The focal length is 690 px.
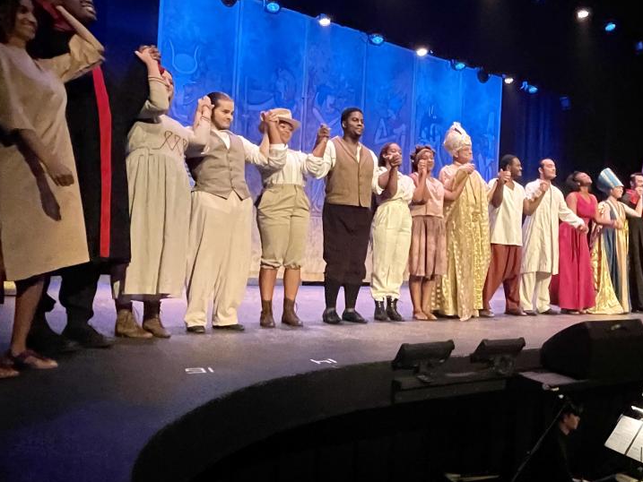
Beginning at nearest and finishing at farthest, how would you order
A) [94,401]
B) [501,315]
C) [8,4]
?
[94,401], [8,4], [501,315]

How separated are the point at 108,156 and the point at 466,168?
3.33 meters

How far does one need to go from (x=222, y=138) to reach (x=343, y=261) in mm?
1379

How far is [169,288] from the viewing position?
4.19 metres

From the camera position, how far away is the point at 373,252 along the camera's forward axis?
5.60 metres

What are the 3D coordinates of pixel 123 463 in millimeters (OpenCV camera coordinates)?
(-487, 566, 1851)

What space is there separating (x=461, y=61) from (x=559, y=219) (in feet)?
9.98

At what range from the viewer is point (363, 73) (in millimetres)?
9343

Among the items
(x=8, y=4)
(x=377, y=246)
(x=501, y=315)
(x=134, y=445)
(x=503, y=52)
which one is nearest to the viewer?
(x=134, y=445)

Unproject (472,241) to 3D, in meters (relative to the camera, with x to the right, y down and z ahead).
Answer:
(1.37, 0.00, 6.11)

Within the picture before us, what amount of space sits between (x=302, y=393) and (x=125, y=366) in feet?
2.54

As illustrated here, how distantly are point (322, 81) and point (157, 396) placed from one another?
273 inches

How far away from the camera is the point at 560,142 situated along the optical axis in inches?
434

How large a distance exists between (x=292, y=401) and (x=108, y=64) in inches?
202

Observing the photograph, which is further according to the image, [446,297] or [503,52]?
[503,52]

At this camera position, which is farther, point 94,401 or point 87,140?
point 87,140

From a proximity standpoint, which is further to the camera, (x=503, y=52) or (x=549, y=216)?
(x=503, y=52)

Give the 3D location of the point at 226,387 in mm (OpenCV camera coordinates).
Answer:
(-355, 575, 2799)

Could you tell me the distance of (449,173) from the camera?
6044 mm

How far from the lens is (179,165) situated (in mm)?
4199

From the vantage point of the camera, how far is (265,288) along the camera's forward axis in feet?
16.3

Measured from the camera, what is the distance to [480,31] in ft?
28.9

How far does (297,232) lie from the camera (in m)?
4.93
